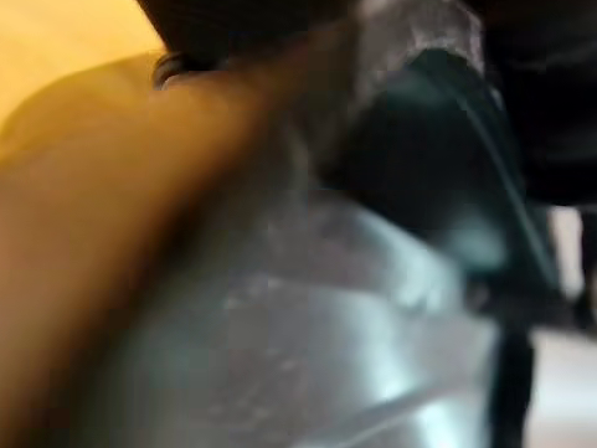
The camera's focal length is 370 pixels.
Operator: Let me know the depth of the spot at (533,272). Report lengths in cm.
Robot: 9.5 cm
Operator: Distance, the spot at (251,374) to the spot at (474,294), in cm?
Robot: 6.6 cm
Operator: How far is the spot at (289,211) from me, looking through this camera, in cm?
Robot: 6.5 cm
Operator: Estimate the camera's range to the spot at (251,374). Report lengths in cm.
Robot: 6.0 cm
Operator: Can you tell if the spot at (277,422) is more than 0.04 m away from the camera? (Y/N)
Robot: Y
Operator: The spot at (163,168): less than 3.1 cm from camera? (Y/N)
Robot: N
